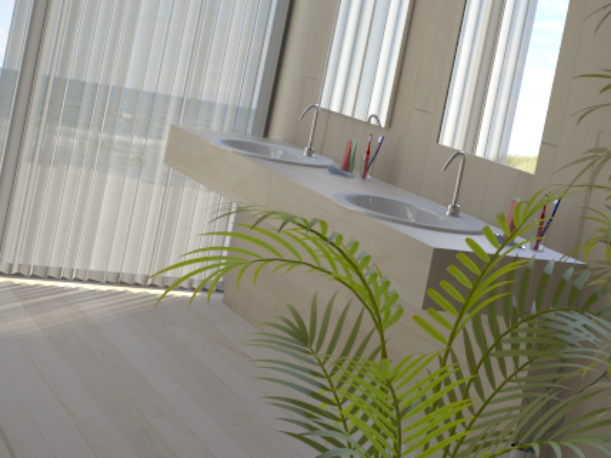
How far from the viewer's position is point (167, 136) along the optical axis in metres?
5.76

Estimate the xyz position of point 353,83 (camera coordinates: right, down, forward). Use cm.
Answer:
(20, -60, 522)

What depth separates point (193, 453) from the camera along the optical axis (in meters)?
3.90

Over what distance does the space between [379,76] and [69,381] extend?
1653mm

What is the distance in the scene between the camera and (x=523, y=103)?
411 centimetres

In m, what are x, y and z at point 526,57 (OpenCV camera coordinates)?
(0.73, -0.57, 4.12)

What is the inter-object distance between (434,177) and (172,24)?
1.69m

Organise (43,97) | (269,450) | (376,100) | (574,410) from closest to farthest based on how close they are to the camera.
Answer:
(574,410) < (269,450) < (376,100) < (43,97)

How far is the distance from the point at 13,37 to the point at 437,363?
2.40 m

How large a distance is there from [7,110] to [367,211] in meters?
2.14

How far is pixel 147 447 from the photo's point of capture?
153 inches

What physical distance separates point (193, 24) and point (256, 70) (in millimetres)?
361

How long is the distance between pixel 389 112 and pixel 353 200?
2.60 ft

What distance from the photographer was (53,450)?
374 centimetres

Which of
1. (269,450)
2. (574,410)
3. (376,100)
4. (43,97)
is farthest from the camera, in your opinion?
(43,97)

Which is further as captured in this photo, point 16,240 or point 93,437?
point 16,240

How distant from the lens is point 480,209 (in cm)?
428

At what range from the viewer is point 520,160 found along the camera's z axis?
4095mm

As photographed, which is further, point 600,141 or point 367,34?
point 367,34

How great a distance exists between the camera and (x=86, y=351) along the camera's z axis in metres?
4.77

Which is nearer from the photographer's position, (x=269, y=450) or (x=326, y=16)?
(x=269, y=450)

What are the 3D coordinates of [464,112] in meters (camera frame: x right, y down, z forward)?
(0.56, -0.41, 4.44)

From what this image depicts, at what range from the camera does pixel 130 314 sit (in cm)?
541
